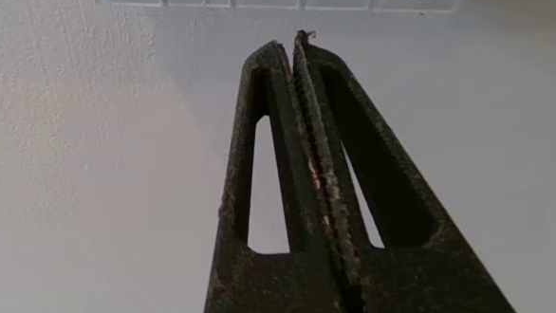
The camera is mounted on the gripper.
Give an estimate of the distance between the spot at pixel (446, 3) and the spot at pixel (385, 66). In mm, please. I'd say 51mm.
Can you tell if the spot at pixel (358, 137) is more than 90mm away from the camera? Yes.
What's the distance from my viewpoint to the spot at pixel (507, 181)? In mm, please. I'd estimate 259mm.
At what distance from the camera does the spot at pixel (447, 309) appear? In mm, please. Roughly 79mm.
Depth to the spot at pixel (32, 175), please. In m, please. It's 0.245m away.
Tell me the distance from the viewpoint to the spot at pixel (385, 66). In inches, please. 7.7in, roughly.
